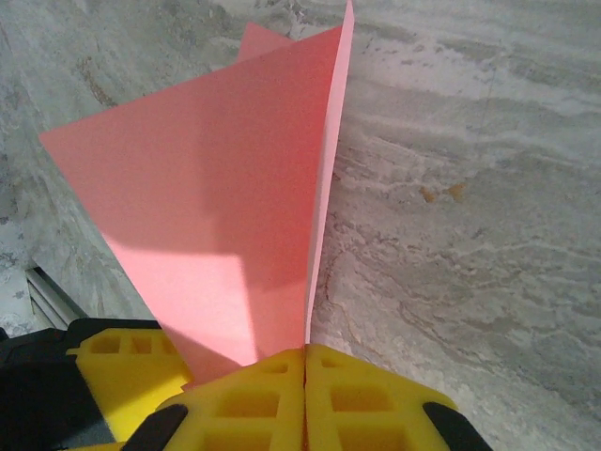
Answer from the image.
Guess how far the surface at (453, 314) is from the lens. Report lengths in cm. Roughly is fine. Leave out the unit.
10
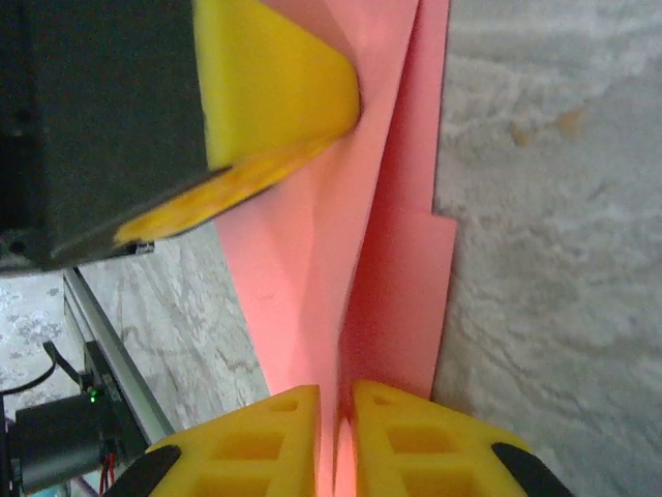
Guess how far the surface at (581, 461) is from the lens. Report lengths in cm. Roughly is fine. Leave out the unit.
6
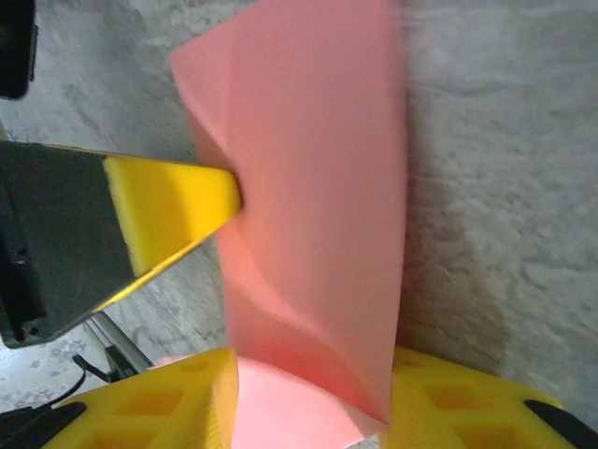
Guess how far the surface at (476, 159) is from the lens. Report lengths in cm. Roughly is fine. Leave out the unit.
6
